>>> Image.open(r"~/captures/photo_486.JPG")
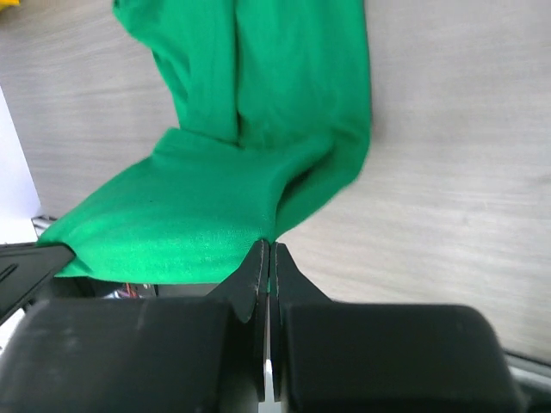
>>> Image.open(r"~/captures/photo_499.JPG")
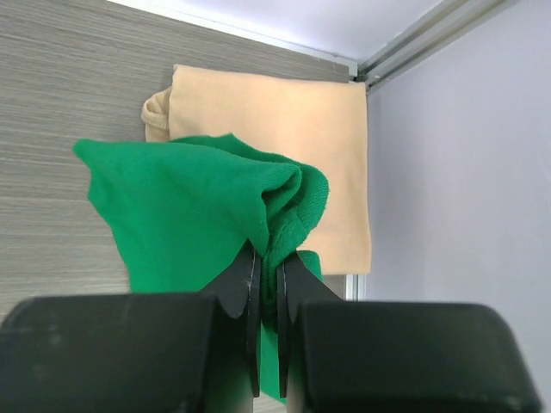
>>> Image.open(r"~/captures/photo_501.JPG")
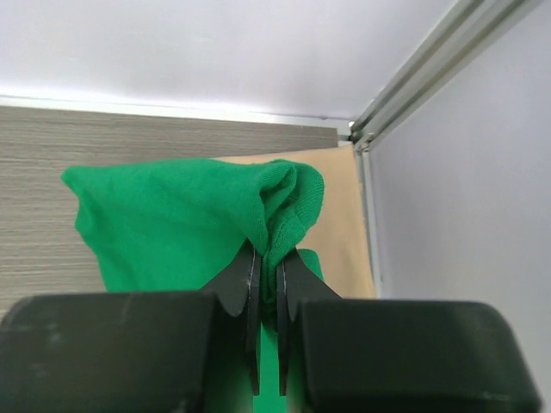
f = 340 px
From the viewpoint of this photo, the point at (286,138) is 0.40 meters away.
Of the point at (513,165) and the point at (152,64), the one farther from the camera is the point at (152,64).
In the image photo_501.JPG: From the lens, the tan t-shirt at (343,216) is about 0.37 meters away.
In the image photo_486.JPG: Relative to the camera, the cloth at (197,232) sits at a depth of 0.18 meters.
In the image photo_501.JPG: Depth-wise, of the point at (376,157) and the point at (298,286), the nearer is the point at (298,286).
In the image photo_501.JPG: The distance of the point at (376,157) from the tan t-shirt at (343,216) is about 0.12 meters.
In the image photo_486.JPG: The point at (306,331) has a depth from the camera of 0.03 meters.
